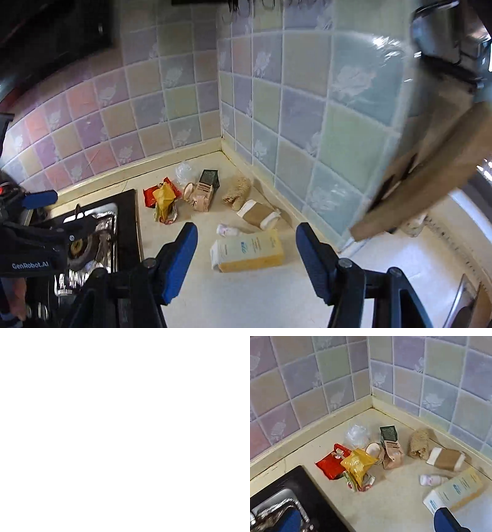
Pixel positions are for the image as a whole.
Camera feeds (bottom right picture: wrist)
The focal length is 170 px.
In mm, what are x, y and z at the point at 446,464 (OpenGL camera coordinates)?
(178, -66, -377)

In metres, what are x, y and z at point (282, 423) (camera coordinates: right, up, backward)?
(-0.235, 0.035, -0.427)

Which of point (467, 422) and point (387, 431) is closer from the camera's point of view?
point (467, 422)

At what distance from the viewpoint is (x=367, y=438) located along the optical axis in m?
0.451

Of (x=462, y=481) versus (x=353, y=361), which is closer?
(x=462, y=481)

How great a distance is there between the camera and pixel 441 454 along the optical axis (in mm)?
396

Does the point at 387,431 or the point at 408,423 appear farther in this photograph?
the point at 408,423

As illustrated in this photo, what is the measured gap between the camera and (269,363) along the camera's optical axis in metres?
0.331

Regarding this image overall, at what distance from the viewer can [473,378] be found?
1.013ft

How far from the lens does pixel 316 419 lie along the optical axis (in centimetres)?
50.0

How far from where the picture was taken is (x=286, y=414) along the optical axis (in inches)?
16.71

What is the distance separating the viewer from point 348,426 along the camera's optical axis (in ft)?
1.783

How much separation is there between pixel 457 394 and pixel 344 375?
31.5 centimetres

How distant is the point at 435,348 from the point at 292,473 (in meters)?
0.457

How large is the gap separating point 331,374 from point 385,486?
1.080ft

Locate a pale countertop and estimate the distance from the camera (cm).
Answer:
(394, 525), 30.2 cm

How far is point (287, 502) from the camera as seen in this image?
0.331m

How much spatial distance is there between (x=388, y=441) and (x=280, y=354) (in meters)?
0.332
